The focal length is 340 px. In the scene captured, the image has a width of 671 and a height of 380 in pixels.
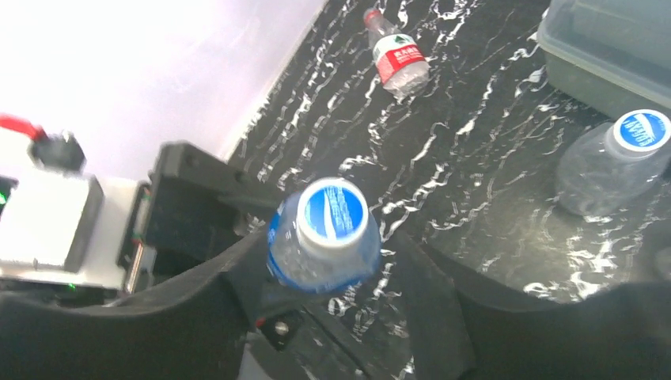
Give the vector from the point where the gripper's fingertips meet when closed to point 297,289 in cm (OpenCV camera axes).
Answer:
(-2.2, 4.0, 6.3)

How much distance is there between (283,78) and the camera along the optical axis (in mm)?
688

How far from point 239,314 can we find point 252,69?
2.294 feet

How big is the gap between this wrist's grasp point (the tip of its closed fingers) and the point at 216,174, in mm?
100

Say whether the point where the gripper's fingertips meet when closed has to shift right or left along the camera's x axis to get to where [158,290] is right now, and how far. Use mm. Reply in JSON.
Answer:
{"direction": "left", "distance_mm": 42}

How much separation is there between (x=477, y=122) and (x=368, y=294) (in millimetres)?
297

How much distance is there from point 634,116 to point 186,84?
0.649 meters

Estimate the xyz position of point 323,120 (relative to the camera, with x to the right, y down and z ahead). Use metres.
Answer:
(-0.023, -0.131, 0.618)

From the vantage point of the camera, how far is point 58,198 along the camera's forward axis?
0.459 ft

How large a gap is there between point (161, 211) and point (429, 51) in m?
0.495

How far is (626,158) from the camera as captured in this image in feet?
0.785

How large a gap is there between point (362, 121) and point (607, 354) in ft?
1.839

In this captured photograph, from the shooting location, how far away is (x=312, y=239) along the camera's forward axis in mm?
140

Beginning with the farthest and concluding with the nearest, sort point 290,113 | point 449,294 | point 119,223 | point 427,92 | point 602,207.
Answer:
point 290,113, point 427,92, point 602,207, point 119,223, point 449,294

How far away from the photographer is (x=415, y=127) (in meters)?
0.533

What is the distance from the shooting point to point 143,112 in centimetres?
61.1

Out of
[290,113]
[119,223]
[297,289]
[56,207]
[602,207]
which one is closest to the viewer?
[56,207]

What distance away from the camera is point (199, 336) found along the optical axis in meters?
0.072

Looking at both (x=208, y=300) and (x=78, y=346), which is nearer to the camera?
(x=78, y=346)

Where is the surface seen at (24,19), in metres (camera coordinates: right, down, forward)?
(-0.407, -0.227, 0.445)

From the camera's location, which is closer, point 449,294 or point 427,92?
point 449,294

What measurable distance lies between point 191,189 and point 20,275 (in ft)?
0.289

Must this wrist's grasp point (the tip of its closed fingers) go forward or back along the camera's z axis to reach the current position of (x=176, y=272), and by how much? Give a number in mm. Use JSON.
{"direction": "forward", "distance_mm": 54}

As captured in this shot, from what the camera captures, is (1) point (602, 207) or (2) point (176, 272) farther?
(1) point (602, 207)

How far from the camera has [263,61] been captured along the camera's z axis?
0.720 metres

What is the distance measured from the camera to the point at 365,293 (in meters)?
0.512

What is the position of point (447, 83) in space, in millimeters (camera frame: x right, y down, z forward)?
(171, -168, 523)
